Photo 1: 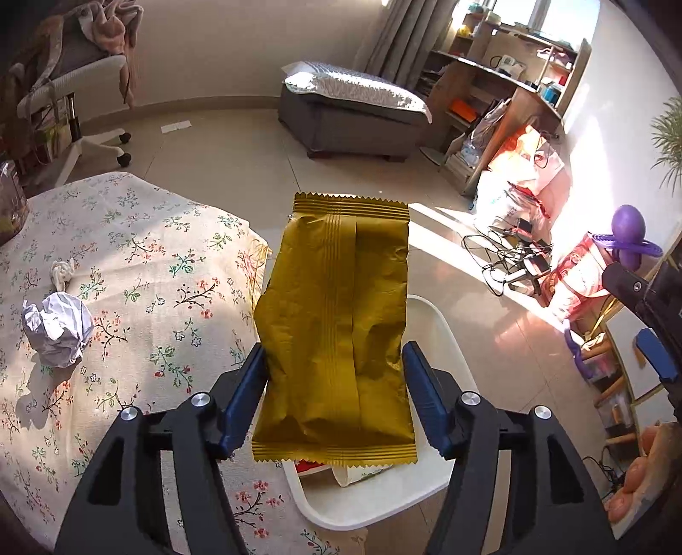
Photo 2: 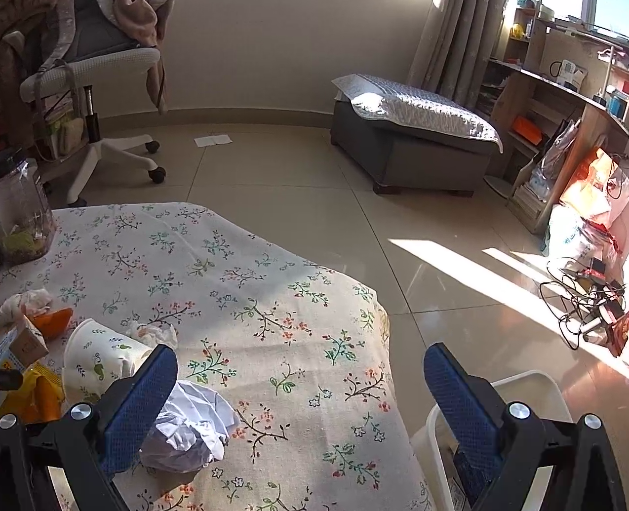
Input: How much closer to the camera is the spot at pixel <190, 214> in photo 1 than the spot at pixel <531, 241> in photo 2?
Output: 78.2 cm
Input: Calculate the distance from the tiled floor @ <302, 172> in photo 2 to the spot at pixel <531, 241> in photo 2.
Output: 103.8 cm
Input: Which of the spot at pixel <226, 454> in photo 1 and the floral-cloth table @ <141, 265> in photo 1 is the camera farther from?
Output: the floral-cloth table @ <141, 265> in photo 1
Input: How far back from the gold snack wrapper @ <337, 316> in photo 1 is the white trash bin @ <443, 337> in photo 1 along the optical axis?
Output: 18.7 cm
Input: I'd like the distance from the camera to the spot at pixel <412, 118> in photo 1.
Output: 96.0 cm
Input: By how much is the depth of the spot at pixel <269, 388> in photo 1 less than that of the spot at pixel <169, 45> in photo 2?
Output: 110.2 cm
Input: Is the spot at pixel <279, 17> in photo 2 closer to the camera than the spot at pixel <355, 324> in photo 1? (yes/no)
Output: no
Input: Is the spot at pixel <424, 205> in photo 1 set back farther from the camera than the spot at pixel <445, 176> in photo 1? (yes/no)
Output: no
